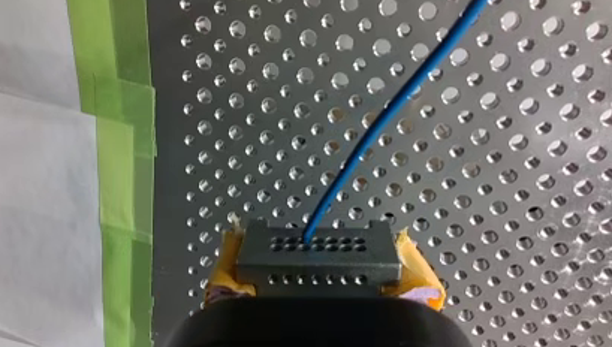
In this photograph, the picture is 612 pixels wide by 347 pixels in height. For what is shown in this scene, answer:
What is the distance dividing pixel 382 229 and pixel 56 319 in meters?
0.367

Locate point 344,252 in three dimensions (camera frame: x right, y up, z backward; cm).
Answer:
(1.0, -2.0, -11.6)

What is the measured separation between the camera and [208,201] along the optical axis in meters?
0.300

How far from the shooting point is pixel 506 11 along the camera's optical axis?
0.727ft

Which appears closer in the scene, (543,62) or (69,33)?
(543,62)

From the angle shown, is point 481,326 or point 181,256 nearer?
point 481,326

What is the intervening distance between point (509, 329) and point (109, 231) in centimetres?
28.3

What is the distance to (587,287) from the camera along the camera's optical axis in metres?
0.269

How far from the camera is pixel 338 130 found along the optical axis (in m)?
0.262

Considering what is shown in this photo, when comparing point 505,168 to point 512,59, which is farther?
point 505,168

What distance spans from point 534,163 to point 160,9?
0.740ft

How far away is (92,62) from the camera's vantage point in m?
0.279

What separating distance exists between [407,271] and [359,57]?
15.5 centimetres

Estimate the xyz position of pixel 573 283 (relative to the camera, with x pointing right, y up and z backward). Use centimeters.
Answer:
(16.1, -6.6, -26.9)

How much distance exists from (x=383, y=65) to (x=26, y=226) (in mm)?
299

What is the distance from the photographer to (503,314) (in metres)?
0.287

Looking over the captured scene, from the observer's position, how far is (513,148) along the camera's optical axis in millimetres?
246

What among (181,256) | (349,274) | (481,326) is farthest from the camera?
(181,256)

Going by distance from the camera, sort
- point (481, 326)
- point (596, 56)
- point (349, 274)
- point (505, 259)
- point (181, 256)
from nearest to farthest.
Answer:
point (349, 274) → point (596, 56) → point (505, 259) → point (481, 326) → point (181, 256)

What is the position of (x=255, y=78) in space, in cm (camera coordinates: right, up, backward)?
(-2.9, 5.5, -26.1)

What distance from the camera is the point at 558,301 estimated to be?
0.904ft

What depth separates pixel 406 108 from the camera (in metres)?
0.250

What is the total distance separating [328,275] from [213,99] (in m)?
0.184
